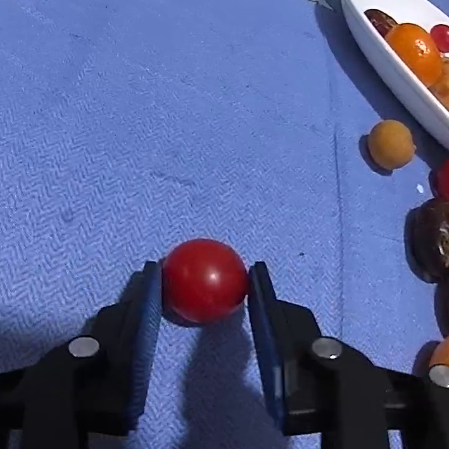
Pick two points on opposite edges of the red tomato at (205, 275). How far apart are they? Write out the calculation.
Actual size ≈ 2.7 cm
Endpoints: (205, 238), (205, 325)
Size in the image = 325 - 238 = 87 px
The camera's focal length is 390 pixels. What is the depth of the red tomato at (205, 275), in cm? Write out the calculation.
Depth = focal length * actual size / size in the image = 390 * 2.7 / 87 = 12.1 cm
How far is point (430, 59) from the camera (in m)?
0.22
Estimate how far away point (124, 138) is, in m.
0.16
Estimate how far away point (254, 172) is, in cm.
17.0
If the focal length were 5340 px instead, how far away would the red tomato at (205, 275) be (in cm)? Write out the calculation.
Depth = focal length * actual size / size in the image = 5340 * 2.7 / 87 = 165.7 cm
